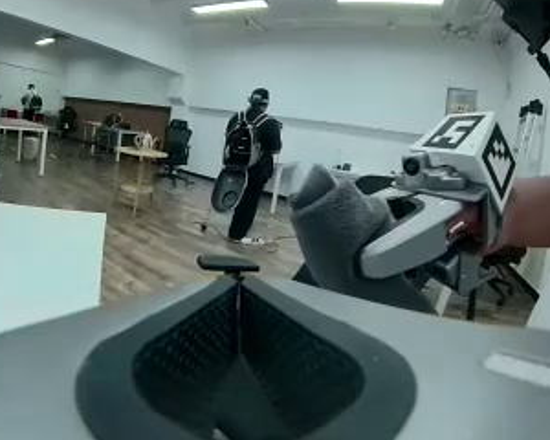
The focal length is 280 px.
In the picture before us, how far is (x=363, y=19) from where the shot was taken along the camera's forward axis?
9.695 feet

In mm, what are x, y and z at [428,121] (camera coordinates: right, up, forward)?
(2089, 1203, 3365)

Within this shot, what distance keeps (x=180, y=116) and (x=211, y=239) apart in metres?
3.207

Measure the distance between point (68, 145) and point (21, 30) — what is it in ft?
8.622

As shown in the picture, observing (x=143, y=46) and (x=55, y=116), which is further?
(x=55, y=116)

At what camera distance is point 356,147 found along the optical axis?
150.40 inches

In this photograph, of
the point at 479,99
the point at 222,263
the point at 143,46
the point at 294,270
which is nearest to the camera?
the point at 222,263

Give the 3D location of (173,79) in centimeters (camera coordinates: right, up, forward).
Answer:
(-190.3, 258.9, 448.0)

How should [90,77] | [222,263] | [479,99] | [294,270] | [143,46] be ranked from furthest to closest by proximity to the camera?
1. [90,77]
2. [143,46]
3. [479,99]
4. [294,270]
5. [222,263]

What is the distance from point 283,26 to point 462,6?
2.571 meters

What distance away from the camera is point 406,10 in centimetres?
269.9

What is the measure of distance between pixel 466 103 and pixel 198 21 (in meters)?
4.501

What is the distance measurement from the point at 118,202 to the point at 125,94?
314.4 cm

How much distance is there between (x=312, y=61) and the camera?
3645mm

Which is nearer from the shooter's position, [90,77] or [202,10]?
[202,10]

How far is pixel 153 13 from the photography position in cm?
333.7

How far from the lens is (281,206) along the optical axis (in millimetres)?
4060

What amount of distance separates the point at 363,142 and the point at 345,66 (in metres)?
1.119

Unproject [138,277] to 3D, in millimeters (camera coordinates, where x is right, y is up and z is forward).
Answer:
(-884, -417, 1741)

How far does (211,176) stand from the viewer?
15.587ft

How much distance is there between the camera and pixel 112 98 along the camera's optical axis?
4.616 metres

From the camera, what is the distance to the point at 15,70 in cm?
344.4

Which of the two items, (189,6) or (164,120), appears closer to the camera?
(189,6)
